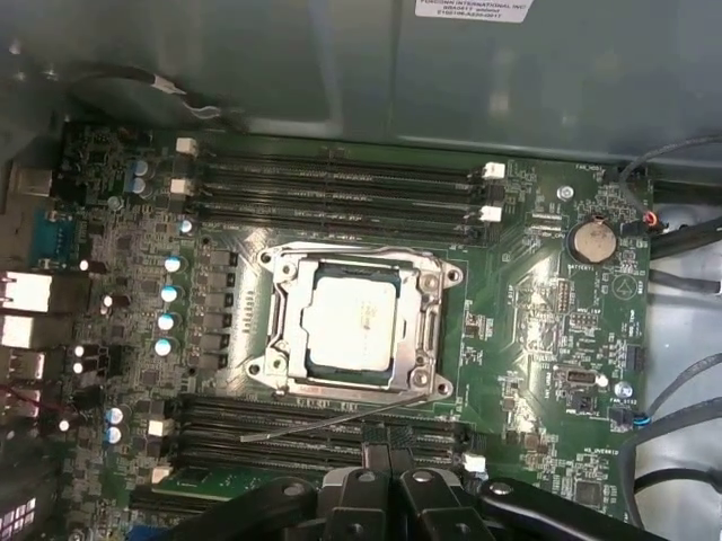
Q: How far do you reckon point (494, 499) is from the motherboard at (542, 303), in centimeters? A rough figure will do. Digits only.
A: 14
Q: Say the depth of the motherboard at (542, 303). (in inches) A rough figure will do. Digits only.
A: 9
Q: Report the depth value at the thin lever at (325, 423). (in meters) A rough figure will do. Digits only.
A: 0.22
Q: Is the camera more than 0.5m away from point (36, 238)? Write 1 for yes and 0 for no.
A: 0
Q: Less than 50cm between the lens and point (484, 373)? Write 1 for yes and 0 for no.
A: 1
